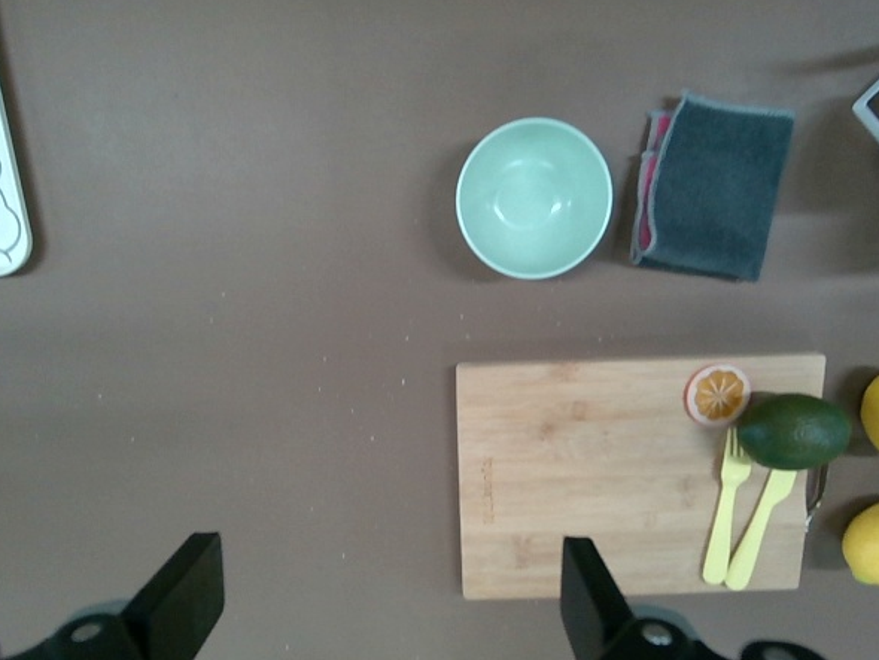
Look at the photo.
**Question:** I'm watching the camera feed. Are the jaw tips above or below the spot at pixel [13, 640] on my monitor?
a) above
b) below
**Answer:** a

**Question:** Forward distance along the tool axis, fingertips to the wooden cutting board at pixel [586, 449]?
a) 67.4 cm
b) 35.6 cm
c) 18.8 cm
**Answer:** b

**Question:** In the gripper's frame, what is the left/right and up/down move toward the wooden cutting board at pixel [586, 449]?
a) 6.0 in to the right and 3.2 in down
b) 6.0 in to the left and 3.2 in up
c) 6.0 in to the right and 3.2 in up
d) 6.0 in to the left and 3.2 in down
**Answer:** a

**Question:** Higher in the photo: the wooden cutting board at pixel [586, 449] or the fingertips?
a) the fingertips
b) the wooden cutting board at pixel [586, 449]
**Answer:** b

